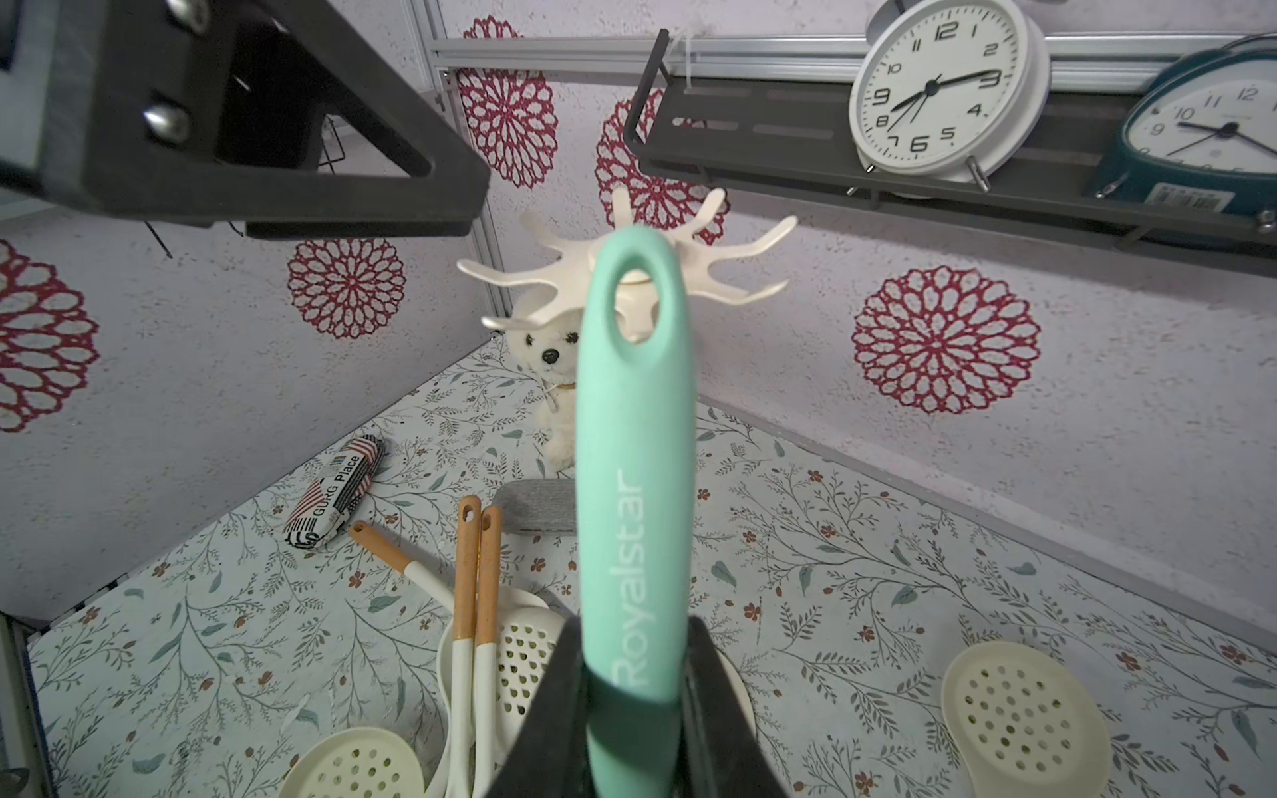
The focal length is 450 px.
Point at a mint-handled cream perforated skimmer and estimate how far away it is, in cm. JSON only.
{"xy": [632, 727], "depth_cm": 7.4}
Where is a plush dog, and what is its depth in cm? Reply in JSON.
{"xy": [543, 350], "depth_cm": 50.6}
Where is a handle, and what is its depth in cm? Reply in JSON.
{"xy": [467, 513], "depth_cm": 46.0}
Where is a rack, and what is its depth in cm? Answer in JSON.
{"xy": [738, 134], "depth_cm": 42.3}
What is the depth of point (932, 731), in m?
0.377
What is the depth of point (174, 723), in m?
0.417
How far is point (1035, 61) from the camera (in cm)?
27.4
